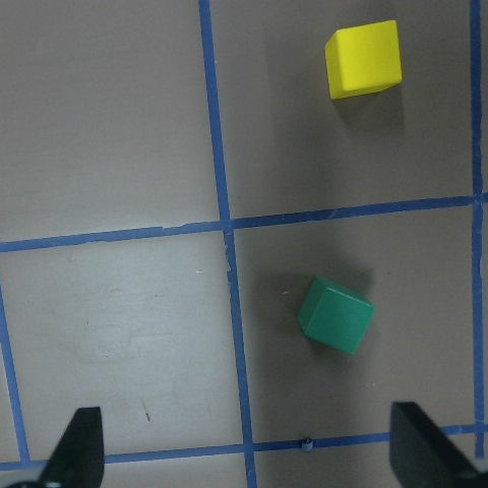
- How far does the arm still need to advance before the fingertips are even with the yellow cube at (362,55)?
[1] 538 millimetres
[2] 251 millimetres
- 2
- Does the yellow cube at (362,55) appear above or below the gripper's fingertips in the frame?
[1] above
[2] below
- 1
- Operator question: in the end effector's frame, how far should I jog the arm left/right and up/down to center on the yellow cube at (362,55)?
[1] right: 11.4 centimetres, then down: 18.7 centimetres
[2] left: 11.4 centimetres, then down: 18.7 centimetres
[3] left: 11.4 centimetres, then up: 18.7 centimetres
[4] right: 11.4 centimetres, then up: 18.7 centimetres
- 4
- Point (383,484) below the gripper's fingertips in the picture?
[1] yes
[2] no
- 1
